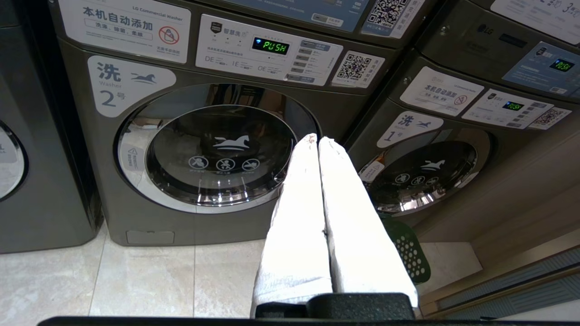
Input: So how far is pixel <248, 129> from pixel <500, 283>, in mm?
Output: 1041mm
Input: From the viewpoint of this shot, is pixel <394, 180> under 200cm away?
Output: yes
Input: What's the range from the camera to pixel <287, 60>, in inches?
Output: 23.5in
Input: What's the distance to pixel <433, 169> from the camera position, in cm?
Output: 106.0cm
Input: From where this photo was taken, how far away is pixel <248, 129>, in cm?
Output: 76.1cm
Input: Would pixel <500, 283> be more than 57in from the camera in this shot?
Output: no
